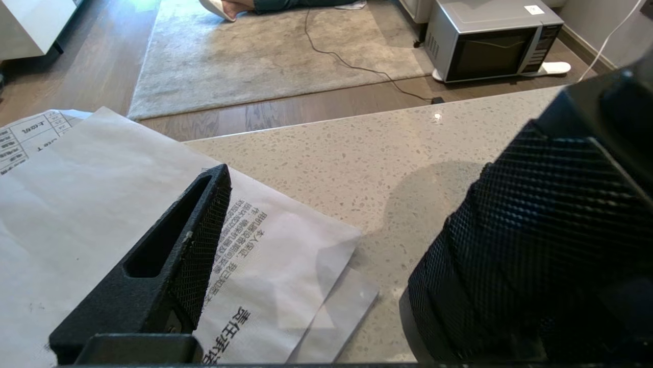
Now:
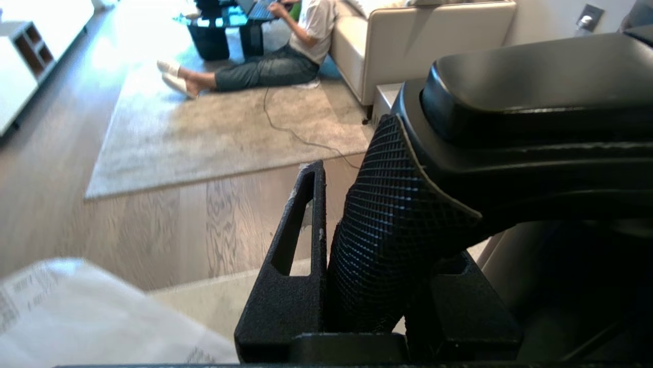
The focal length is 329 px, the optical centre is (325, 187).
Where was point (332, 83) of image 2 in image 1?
[380, 3]
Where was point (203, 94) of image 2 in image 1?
[241, 16]
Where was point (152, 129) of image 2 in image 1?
[189, 52]
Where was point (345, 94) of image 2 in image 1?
[394, 14]
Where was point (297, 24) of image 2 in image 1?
out of view
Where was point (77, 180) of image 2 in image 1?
[119, 102]
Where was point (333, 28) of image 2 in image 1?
out of view
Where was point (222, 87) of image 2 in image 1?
[260, 8]
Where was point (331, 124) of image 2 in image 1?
[378, 47]
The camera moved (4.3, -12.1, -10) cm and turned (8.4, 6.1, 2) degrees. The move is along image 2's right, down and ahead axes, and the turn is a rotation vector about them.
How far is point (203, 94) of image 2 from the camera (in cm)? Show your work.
Match in image 1: (241, 16)
Lens distortion: small
With the camera's turn undone = (241, 16) rotated by (-8.4, -6.1, -2) degrees = (204, 72)
Disparity in y = 72 - 94 = -22 px
Pixels from centre = 72 - 187 = -115 px
Depth = (focal length * move down - pixels from centre * move ahead) / disparity = (329 * (-12.1) - (-115) * (-10)) / (-22) = (-3980.9 - 1150) / (-22) = -5130.9 / (-22) = 233.2 cm
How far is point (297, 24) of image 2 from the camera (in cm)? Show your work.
Match in image 1: out of view, so can't triangulate
Estimated depth ≈ 207.8 cm
